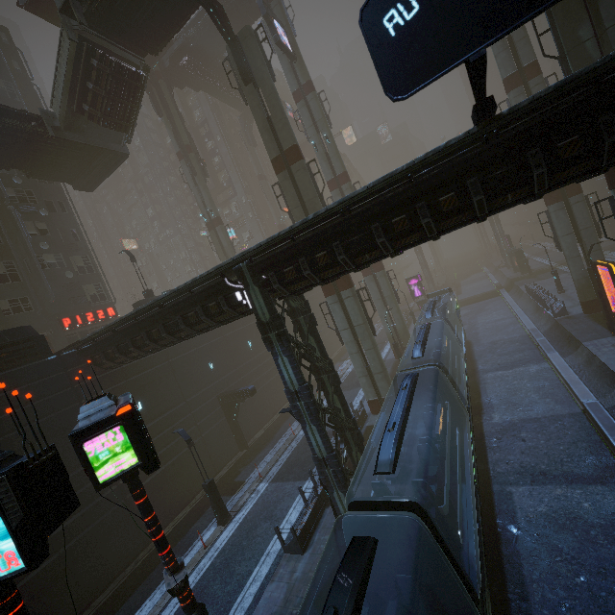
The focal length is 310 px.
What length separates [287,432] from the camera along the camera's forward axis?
24859 mm

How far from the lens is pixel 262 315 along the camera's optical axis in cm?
1216

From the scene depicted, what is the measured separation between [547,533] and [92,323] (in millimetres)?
35103

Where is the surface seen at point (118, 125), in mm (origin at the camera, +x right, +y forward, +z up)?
(-13289, 21641, 12815)

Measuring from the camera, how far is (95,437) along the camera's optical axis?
6027 mm

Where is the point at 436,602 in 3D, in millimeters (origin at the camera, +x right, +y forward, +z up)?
(2921, 6949, -6678)

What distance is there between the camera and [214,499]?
16.6m

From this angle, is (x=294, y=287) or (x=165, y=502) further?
(x=165, y=502)

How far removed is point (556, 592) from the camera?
9.25 m

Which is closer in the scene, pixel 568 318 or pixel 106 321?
pixel 568 318

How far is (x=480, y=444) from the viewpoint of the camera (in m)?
16.6

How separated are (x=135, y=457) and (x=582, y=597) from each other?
42.5 feet

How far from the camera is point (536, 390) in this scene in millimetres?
19234

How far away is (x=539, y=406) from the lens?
17641 millimetres

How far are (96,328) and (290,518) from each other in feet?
85.2

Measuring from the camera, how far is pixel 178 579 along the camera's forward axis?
7.14 meters

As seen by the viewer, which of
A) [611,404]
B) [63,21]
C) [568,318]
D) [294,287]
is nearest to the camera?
[294,287]

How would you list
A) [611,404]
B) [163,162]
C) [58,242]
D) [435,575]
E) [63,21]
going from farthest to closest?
[163,162], [58,242], [63,21], [611,404], [435,575]

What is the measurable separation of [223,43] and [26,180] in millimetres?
27040

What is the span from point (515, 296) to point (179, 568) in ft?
148

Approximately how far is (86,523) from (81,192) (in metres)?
80.1

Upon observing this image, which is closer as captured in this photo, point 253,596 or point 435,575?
point 435,575

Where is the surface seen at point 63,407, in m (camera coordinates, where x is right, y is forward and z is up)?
(-12.98, 16.39, -5.35)
